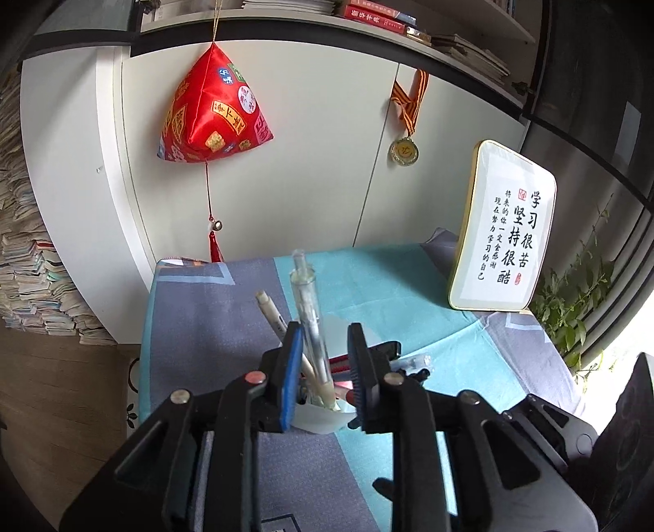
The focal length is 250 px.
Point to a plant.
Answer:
(572, 310)

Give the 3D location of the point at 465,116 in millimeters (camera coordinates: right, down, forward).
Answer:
(339, -374, 471)

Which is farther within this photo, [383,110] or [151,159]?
[383,110]

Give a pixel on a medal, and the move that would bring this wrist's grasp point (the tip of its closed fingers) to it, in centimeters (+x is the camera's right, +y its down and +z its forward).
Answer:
[404, 152], offset (16.8, -28.8, 36.5)

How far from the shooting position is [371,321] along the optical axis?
291mm

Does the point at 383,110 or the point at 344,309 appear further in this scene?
the point at 383,110

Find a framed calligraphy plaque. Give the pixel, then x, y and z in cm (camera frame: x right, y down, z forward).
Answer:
[502, 233], at (24.8, -4.8, 29.2)

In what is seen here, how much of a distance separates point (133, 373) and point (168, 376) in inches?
26.92

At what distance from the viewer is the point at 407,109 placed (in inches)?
17.02

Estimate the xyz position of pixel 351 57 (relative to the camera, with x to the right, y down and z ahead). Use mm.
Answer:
(42, -381, 338)

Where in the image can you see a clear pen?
[307,307]

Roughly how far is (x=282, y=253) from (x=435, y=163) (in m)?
0.449

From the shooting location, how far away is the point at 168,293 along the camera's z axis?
26.6 cm

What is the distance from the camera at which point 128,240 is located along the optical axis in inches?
15.40

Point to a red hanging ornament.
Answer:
[213,107]

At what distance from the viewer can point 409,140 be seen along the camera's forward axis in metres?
0.477

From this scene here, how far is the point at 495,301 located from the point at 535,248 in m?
0.116

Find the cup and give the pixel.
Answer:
(319,421)

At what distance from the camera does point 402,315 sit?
12.04 inches

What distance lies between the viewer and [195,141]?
0.756 feet

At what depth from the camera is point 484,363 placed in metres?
0.263

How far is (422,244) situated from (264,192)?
32.7 cm

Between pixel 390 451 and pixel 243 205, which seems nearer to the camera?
pixel 390 451
